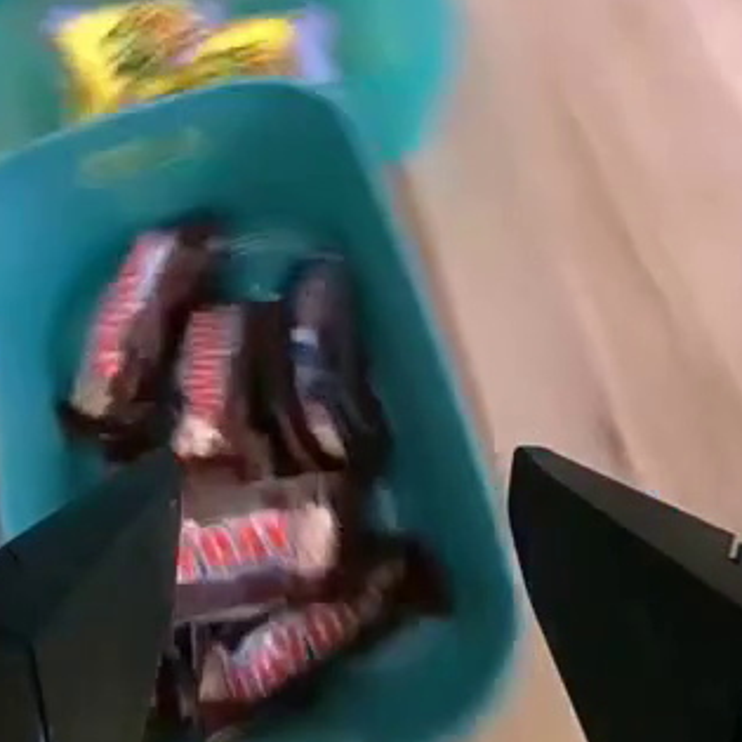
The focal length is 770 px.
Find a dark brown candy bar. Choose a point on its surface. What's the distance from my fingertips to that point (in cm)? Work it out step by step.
Where the fingertips would meet: pixel (357, 479), depth ≈ 10.9 cm
Dark brown candy bar: pixel (260, 674), depth ≈ 22.5 cm
Ahead = object depth − fingertip depth = 22.5 − 10.9 = 11.6 cm
Right of the fingertips ≈ -1.7 cm
Down from the fingertips ≈ 7.8 cm
Distance = √(ahead² + right² + down²) = √(11.6² + (-1.7)² + 7.8²) = 14.1 cm
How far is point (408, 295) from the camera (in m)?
0.224
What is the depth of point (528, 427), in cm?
27.7
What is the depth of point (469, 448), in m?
0.200
